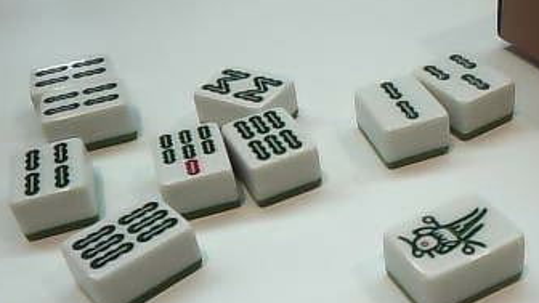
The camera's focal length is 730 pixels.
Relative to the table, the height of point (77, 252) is two centimetres.
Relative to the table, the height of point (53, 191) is two centimetres.
